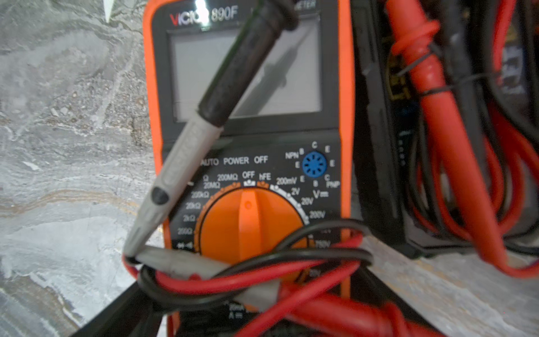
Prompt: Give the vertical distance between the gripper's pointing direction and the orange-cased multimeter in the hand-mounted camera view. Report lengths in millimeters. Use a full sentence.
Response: On the wrist cam picture, the orange-cased multimeter is away from where the fingers aim, vertically, by 51 mm up.

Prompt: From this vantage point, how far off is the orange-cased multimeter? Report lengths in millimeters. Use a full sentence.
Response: The camera sees the orange-cased multimeter at a depth of 73 mm.

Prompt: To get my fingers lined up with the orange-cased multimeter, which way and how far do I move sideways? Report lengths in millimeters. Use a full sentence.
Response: The lateral offset of the orange-cased multimeter from the gripper fingertips is 5 mm right.

